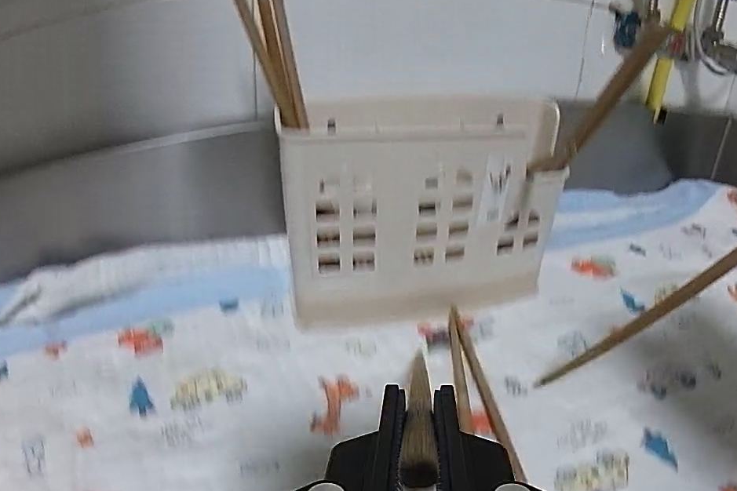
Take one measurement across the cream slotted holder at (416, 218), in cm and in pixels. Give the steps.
True size ≈ 15.5 cm
Opposite edges: (418, 98), (434, 316)
Apparent size = sqrt((434 - 418)^2 + (316 - 98)^2) = 219 px
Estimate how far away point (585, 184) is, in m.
0.526
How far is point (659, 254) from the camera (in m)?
0.449
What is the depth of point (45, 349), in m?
0.277
